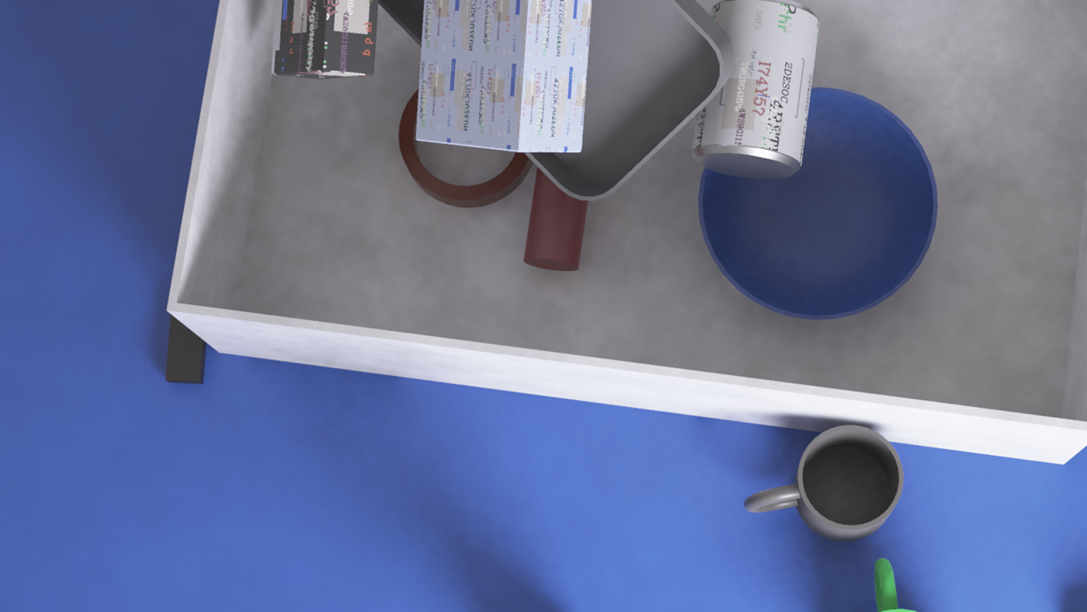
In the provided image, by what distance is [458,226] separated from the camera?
1751 millimetres

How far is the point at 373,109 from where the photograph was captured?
1770 millimetres

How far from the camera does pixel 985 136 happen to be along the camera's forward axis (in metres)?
1.74

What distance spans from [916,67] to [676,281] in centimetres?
23.1

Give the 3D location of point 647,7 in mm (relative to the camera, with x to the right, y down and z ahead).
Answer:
(69, -198, 1622)

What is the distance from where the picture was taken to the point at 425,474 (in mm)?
1723

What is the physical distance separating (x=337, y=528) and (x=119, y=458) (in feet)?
0.54

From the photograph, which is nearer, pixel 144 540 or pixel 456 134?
pixel 456 134

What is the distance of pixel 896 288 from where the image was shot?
166.4 centimetres

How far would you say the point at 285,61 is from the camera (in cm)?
165.0

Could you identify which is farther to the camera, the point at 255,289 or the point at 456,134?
the point at 255,289

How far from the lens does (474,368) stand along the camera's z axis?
5.393ft

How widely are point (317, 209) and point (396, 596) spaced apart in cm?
28.4

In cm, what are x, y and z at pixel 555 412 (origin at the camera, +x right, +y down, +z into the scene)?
(0.8, 7.5, 172.5)

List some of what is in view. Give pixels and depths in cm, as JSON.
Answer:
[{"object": "cylinder", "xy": [554, 227], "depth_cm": 170.5}, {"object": "can", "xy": [760, 91], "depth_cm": 162.0}]

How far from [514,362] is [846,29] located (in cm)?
37.4

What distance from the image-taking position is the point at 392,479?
1.72 metres
